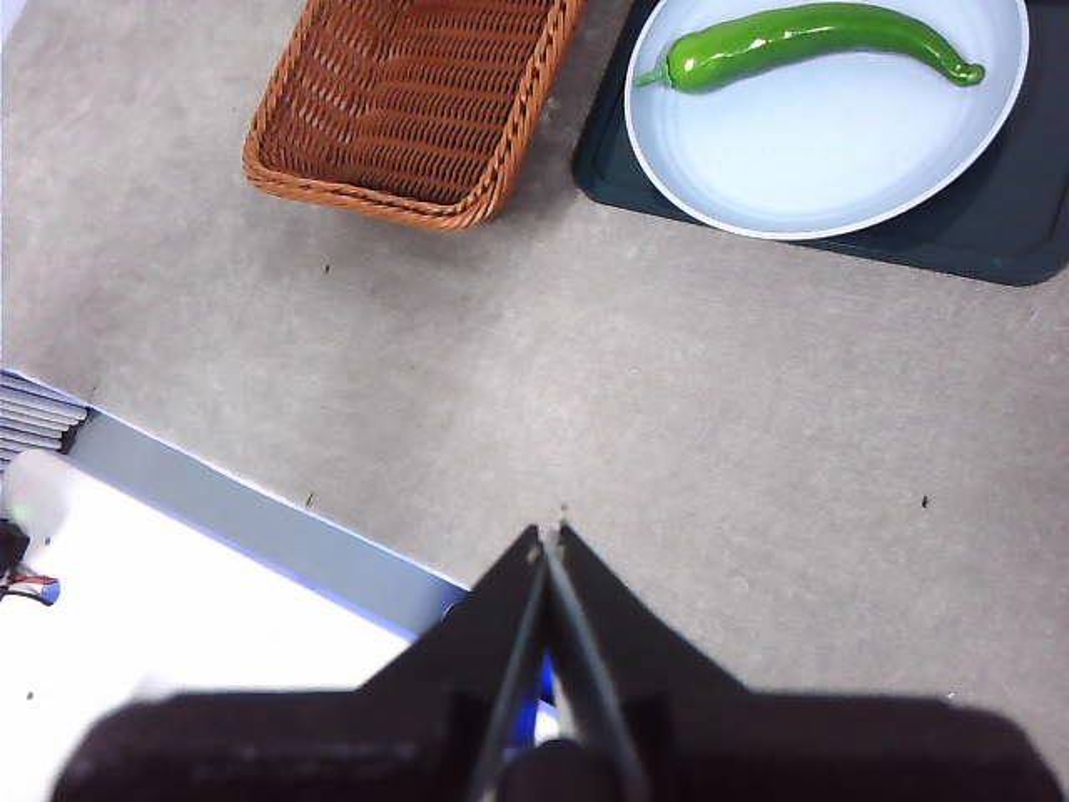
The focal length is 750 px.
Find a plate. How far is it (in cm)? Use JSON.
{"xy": [825, 146], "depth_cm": 41.1}
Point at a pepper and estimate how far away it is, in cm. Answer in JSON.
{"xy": [722, 54], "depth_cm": 41.4}
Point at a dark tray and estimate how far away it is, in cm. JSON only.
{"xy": [996, 226], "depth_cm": 37.3}
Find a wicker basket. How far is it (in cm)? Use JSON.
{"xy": [398, 109], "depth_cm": 52.3}
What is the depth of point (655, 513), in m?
0.399
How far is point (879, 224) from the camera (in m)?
0.391
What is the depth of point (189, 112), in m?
0.615
